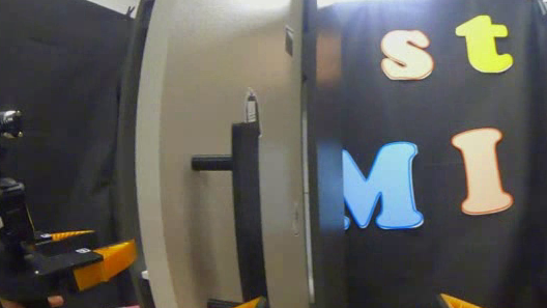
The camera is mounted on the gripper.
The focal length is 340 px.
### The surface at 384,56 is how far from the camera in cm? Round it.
98cm

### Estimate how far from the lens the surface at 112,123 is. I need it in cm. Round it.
126cm

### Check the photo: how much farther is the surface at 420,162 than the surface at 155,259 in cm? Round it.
71cm

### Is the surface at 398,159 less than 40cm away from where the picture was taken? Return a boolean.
false

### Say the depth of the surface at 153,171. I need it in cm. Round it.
14cm

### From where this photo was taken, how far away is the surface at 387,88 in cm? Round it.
95cm

